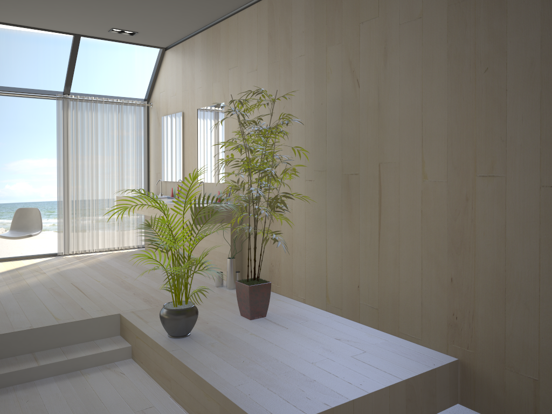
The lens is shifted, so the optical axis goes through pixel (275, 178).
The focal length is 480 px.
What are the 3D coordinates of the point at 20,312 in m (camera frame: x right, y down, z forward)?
(-2.01, 1.06, 3.75)

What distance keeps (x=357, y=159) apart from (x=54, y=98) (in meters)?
4.48

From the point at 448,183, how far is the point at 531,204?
0.50 meters

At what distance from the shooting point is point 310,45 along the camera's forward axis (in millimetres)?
3915

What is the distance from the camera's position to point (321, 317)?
362cm

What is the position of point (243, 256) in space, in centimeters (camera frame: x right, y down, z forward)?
(-32, 78, 480)

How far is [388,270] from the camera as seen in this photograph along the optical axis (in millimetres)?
3260

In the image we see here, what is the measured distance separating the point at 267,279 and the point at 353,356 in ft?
5.53

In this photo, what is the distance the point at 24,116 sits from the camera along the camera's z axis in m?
15.1

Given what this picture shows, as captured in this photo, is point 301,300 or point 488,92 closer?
point 488,92

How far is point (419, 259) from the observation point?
3.05 meters

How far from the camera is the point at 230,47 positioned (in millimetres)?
4970

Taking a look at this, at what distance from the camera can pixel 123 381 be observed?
3.12m

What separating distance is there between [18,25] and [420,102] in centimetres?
463

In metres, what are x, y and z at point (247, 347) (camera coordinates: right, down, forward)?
(-0.18, 1.07, 3.00)

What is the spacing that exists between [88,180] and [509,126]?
5.32 metres

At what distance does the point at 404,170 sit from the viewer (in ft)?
10.3

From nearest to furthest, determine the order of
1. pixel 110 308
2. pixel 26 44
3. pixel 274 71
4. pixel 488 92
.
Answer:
1. pixel 488 92
2. pixel 110 308
3. pixel 274 71
4. pixel 26 44

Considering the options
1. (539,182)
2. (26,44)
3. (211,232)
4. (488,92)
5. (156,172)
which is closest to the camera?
(539,182)

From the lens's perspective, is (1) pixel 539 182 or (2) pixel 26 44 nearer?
(1) pixel 539 182

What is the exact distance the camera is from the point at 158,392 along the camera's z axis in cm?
297

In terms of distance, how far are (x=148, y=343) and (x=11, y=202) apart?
13.8 meters

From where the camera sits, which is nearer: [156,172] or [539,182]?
[539,182]
